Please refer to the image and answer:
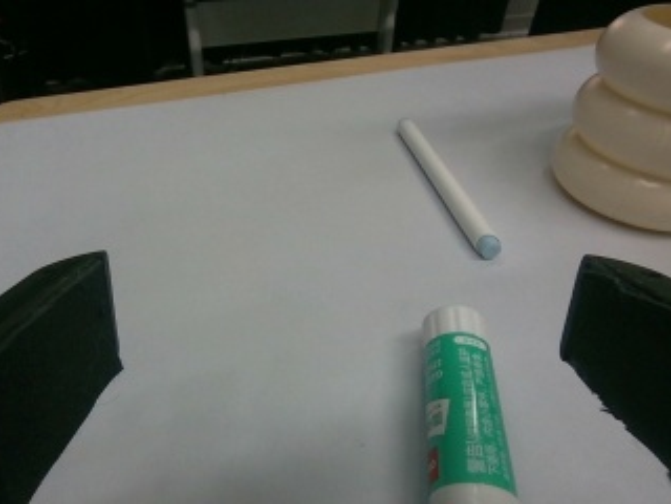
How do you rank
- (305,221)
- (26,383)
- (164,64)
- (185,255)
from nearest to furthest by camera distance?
(26,383)
(185,255)
(305,221)
(164,64)

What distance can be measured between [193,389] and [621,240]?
241 millimetres

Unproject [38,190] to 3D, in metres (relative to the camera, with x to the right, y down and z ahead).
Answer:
(-0.183, -0.038, 0.264)

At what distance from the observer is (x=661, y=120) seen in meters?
0.238

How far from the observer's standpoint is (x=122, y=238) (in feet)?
0.778

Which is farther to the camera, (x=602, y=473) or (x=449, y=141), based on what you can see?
(x=449, y=141)

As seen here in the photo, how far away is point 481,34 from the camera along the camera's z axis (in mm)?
2488

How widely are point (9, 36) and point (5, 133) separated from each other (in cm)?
171.7

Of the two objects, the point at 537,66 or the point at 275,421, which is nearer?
the point at 275,421

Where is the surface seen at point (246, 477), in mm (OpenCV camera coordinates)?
(-30, 77, 151)

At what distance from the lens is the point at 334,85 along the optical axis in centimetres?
41.2

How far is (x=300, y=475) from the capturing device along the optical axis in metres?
0.154

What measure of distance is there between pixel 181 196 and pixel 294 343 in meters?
0.129

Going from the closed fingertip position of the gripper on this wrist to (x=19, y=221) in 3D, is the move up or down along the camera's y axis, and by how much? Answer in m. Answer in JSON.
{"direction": "up", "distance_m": 0.024}

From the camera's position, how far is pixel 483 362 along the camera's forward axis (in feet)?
0.543

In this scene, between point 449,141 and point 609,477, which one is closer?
point 609,477

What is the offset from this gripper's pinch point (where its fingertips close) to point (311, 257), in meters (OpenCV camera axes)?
(-0.013, -0.004, 0.123)

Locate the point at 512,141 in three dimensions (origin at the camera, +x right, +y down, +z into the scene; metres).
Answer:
(0.130, -0.081, 0.348)

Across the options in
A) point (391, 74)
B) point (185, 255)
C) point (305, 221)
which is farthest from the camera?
point (391, 74)

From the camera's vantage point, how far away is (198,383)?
17.6 centimetres

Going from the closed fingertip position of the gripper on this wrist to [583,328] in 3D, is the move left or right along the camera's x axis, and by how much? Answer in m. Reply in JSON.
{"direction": "right", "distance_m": 0.045}

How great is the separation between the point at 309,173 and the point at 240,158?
0.166 feet

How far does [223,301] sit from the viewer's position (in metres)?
0.209

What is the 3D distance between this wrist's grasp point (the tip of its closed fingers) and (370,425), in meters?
0.082

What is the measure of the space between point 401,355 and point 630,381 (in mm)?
121

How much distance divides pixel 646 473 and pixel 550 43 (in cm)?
57.9

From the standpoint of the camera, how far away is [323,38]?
1812 millimetres
